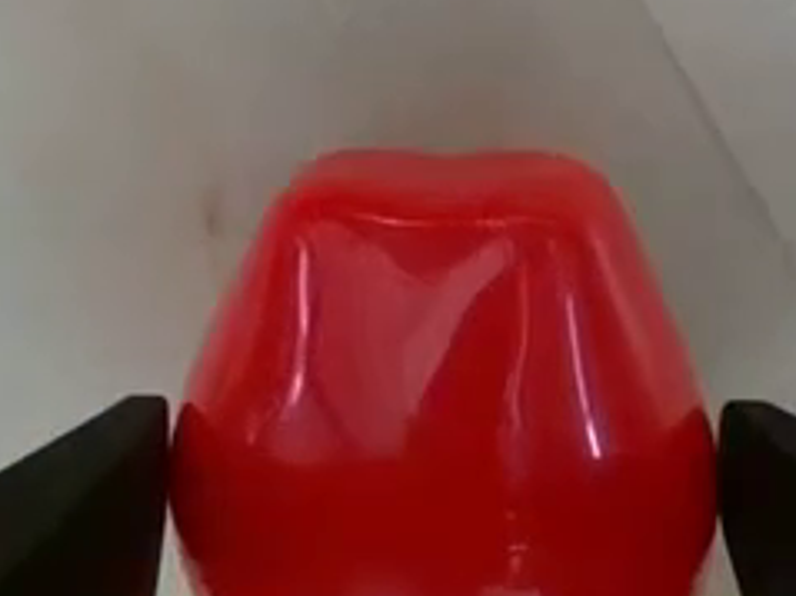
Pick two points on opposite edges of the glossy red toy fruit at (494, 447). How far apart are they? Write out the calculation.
True span: about 5.0 cm
Edge pixels: (174, 447), (714, 447)
Span in the image = 714 - 174 = 540 px
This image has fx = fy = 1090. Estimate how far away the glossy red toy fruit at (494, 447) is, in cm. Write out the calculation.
Depth = focal length * true span / span in the image = 1090 * 5.0 / 540 = 10.1 cm
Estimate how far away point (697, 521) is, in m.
0.10
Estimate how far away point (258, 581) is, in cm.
9.8
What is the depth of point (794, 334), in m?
0.12
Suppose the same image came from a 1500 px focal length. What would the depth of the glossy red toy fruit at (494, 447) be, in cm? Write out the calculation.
Depth = focal length * true span / span in the image = 1500 * 5.0 / 540 = 13.9 cm
